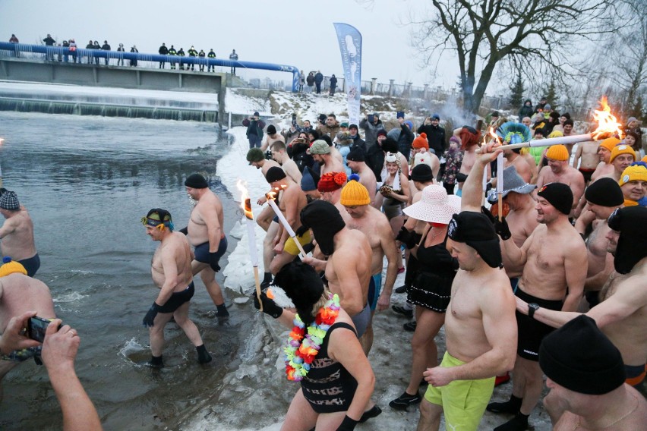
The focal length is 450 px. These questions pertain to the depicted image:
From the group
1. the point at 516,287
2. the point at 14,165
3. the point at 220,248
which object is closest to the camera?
the point at 516,287

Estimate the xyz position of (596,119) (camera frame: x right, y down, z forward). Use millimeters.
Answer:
(1909, -672, 3117)

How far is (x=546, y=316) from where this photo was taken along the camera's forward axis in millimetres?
2758

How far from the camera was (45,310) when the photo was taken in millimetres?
3908

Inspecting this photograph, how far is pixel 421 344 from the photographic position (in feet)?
12.3

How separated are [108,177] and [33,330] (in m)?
14.6

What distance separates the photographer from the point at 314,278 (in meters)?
2.54

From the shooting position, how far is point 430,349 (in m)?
3.86

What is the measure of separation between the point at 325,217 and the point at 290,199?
2.71 m

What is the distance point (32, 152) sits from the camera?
19406 millimetres

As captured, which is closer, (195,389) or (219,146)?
(195,389)

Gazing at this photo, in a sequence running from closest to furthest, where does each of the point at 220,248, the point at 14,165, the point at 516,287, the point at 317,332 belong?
1. the point at 317,332
2. the point at 516,287
3. the point at 220,248
4. the point at 14,165

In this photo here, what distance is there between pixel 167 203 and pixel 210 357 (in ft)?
26.5

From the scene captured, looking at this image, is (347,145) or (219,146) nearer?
(347,145)

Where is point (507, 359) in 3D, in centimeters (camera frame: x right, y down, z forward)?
(103, 80, 248)

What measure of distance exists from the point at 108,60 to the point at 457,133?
35814 millimetres

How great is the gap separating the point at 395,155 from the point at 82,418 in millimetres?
5471

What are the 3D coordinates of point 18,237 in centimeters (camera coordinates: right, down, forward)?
(-394, 29, 577)

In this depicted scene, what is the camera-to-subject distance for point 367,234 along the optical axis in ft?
13.9

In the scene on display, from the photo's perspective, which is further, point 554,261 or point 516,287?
point 516,287

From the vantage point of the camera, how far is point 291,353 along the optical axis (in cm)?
273

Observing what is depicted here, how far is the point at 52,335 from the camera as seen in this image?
2.23 meters

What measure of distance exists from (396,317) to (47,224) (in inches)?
342
